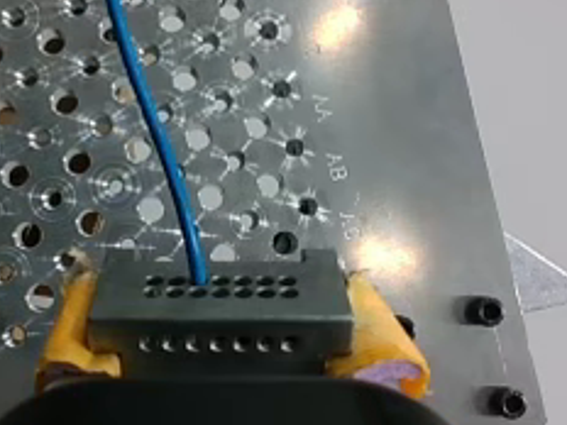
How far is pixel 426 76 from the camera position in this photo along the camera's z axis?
0.827ft

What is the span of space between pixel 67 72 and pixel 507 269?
0.16 meters

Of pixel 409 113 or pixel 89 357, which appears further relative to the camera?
pixel 409 113

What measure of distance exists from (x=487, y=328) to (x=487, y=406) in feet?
0.08

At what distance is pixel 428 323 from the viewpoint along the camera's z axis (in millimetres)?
247

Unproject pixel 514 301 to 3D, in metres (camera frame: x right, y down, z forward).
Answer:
(0.076, 0.029, 0.253)

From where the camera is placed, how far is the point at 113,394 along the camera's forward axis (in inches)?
3.07

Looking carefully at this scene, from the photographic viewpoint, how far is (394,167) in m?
0.25

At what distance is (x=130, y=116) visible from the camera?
23.4 centimetres

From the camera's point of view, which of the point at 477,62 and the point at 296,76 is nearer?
the point at 296,76

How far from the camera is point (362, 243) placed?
245 millimetres

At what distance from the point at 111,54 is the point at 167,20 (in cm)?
2.3

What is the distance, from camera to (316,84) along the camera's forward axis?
0.24 metres

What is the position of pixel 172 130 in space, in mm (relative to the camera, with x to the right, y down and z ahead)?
(-36, -27, 236)

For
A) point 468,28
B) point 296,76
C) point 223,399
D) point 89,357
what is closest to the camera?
point 223,399

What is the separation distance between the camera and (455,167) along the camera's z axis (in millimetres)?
252

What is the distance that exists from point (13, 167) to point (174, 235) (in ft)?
0.19

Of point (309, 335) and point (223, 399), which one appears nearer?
point (223, 399)

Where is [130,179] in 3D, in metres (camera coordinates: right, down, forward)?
(-0.049, -0.011, 0.233)

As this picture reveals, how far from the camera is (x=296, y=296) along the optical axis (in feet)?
0.37

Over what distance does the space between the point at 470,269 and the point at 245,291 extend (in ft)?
0.50

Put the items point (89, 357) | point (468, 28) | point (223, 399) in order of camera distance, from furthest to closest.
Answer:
point (468, 28), point (89, 357), point (223, 399)
